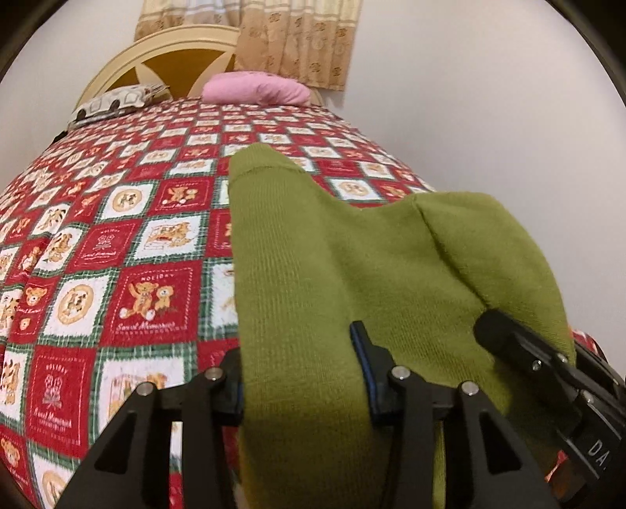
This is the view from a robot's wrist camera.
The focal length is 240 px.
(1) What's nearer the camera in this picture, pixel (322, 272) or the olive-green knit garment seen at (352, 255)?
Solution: pixel (322, 272)
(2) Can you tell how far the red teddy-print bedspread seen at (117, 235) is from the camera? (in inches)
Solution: 9.0 inches
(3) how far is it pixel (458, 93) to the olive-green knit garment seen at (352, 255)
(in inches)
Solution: 64.1 inches
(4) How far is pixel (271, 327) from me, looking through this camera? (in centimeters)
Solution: 8.6 centimeters
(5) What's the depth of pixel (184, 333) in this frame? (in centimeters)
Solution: 16.5 centimeters
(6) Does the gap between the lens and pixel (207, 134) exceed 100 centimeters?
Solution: no
